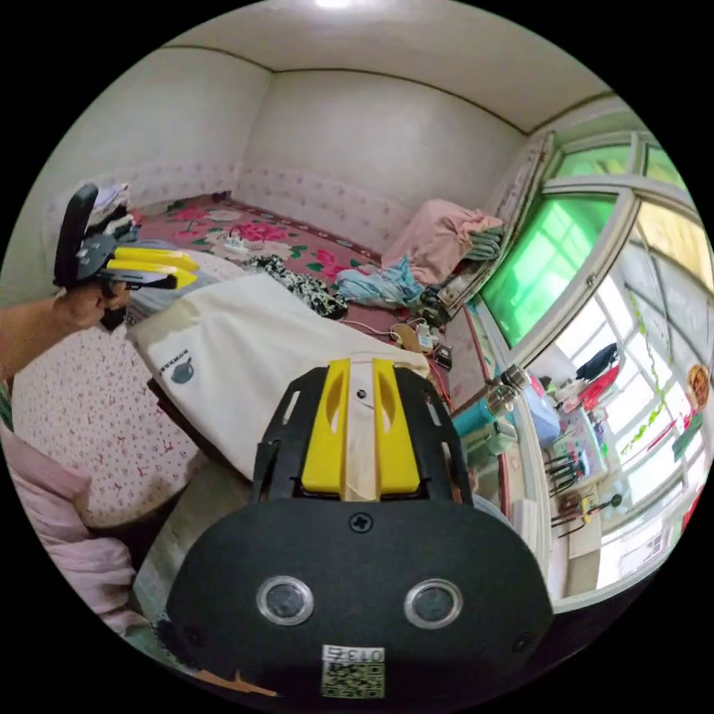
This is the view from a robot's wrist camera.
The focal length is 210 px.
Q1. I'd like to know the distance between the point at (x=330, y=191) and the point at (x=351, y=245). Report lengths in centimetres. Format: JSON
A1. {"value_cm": 83.3}

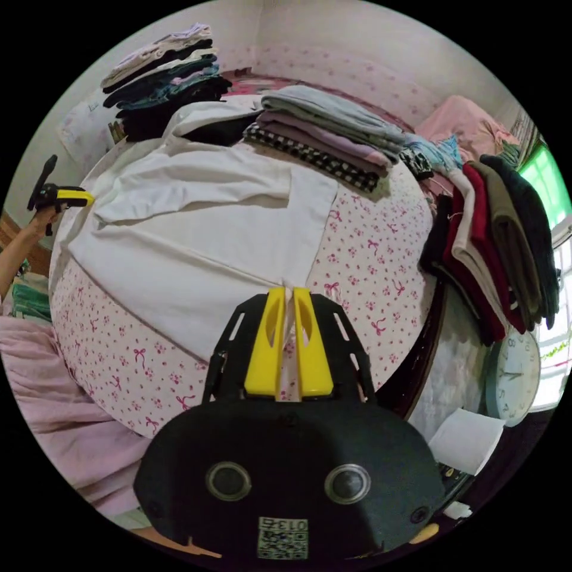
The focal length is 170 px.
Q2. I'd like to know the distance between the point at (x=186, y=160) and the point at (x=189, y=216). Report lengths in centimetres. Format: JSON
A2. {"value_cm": 24.5}

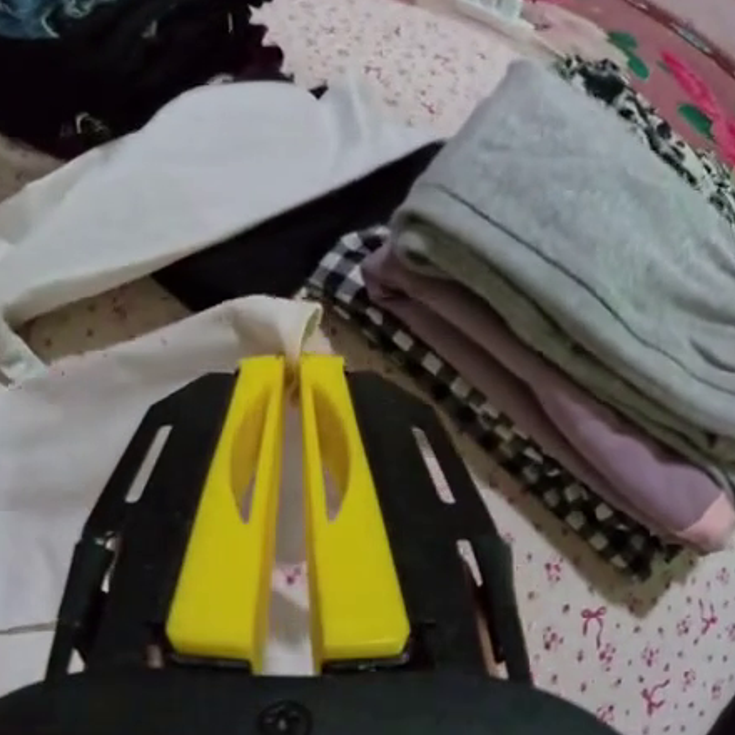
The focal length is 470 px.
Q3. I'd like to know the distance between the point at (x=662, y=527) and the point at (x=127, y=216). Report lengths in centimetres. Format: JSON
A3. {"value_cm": 51.9}

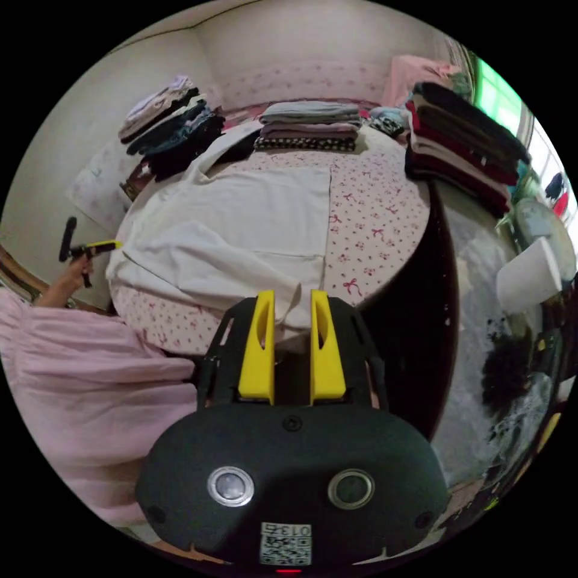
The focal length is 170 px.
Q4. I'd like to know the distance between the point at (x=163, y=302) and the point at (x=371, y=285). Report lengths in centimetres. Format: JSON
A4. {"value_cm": 50.0}

